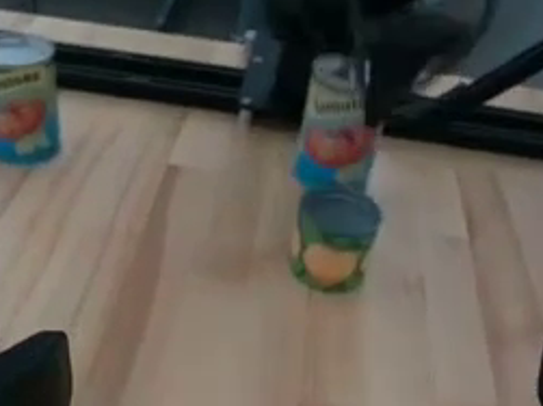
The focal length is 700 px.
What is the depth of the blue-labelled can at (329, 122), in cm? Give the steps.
Actual size ≈ 6.0 cm
Endpoints: (304, 118), (375, 130)
Size in the image = √((375 − 304)² + (130 − 118)²) = 72 px
Distance from the camera = focal length × actual size / size in the image = 700 × 6.0 / 72 = 58.3 cm
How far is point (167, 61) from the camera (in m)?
0.805
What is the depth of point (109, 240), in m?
0.566
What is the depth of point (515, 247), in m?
0.620
